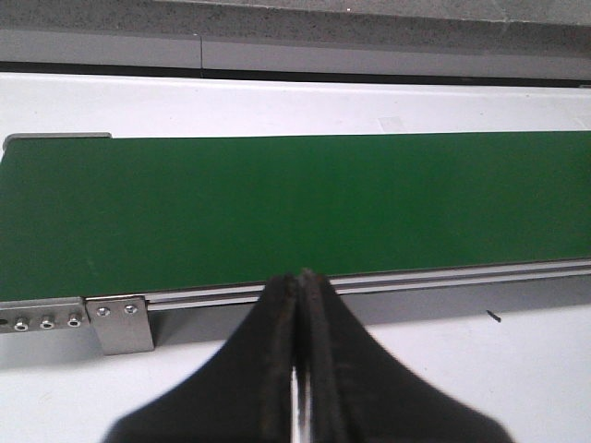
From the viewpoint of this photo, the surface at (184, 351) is 0.330 metres away.
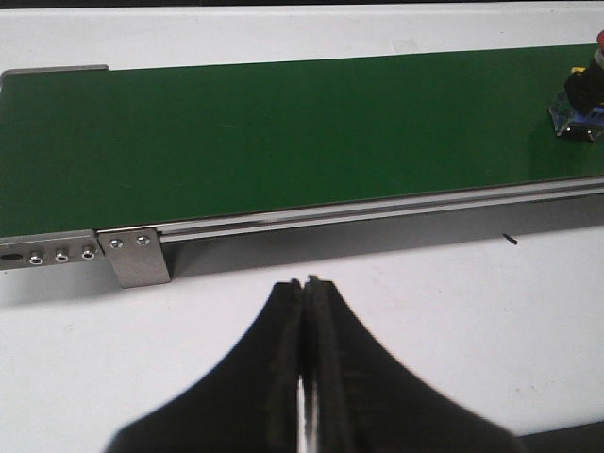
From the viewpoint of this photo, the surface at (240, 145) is 0.330 metres away.
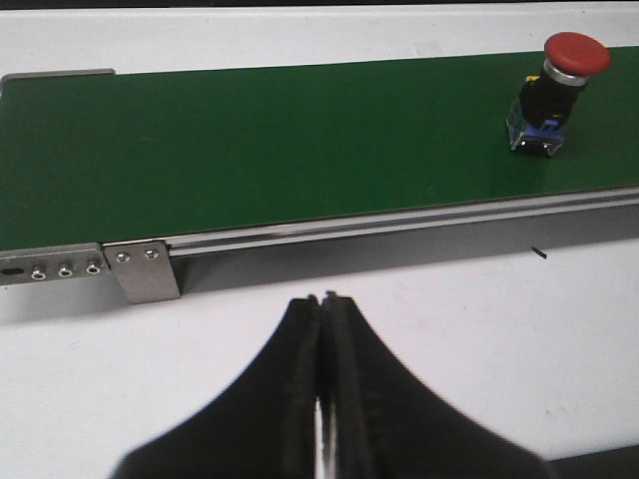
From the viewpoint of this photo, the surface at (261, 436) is 0.062 metres away.
